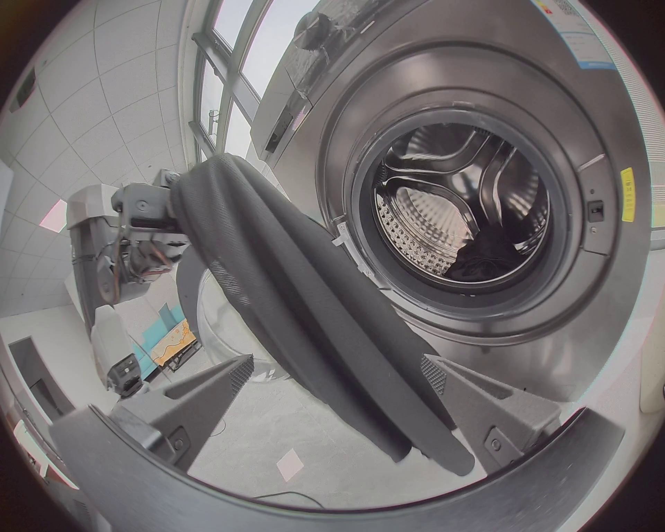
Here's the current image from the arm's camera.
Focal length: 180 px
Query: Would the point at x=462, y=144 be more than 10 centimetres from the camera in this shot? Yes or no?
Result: yes
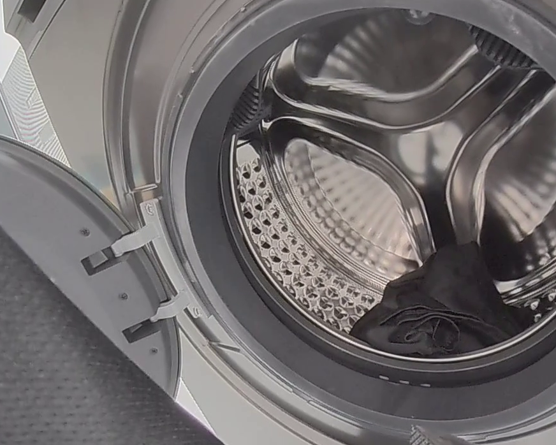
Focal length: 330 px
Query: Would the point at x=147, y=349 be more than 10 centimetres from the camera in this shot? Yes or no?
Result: yes
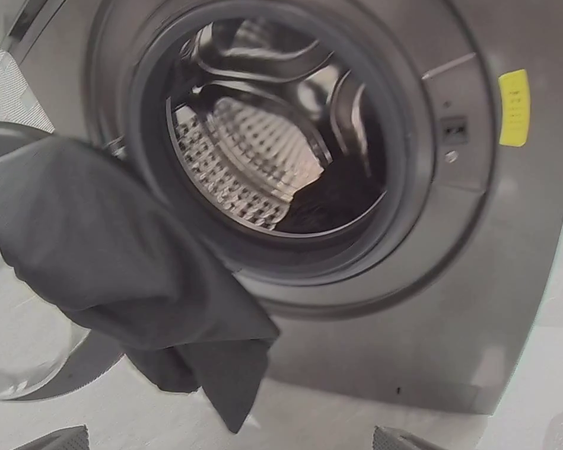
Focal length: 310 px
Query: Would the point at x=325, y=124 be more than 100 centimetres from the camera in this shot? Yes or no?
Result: no
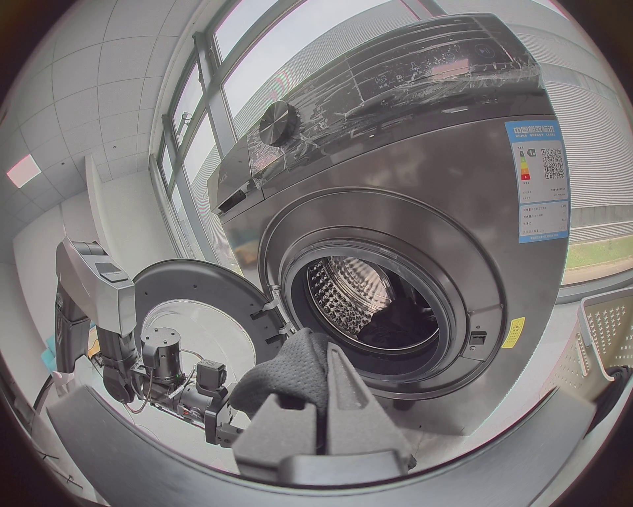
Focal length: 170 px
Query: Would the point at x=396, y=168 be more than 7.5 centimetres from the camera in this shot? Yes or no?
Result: yes
